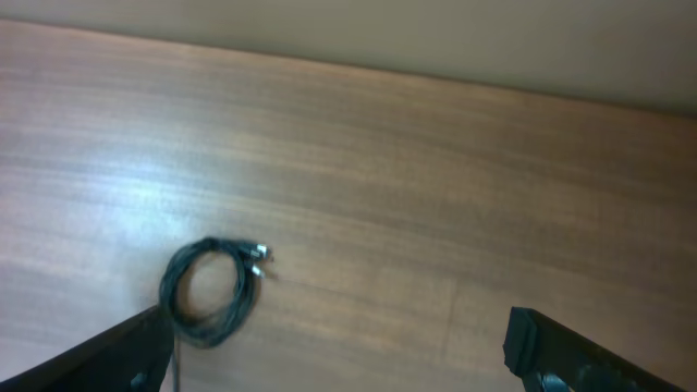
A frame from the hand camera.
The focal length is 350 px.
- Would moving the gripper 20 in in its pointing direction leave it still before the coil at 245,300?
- no
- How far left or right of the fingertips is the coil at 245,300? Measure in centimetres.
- About 12.6 cm to the left, I think.
